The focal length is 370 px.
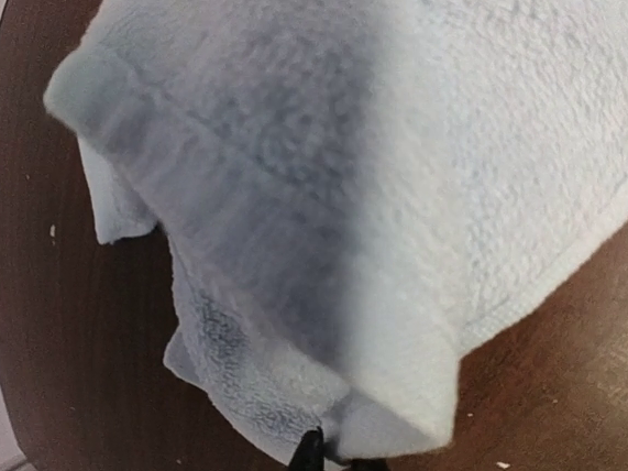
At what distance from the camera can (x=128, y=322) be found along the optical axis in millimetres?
154

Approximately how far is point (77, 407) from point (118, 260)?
13.8 centimetres

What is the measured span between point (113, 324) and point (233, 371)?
0.289ft

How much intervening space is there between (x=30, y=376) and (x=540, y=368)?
0.350 m

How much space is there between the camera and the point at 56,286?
182mm

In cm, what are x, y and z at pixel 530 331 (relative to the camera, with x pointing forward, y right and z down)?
(8.6, 5.9, 2.6)

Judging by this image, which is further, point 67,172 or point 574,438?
point 67,172

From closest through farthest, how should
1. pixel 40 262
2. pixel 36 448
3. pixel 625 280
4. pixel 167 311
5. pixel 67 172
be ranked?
pixel 625 280, pixel 167 311, pixel 67 172, pixel 40 262, pixel 36 448

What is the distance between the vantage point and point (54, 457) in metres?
0.256

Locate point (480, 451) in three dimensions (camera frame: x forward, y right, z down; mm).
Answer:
(95, 52, 68)

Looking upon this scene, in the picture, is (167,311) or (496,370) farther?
(167,311)

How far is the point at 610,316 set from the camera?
0.249ft

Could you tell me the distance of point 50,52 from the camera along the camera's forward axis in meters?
0.164

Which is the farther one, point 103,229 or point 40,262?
point 40,262

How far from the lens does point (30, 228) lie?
0.190 m

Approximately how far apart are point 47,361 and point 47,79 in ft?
0.614

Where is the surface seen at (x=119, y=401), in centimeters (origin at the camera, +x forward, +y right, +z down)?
(17.1, -10.9, 8.9)

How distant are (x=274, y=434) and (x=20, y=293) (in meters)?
0.231

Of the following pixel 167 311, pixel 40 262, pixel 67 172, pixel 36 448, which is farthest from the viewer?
pixel 36 448

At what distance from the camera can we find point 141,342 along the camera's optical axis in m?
0.152

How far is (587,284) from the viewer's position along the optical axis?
0.078 m

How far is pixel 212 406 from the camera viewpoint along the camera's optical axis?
0.138 meters
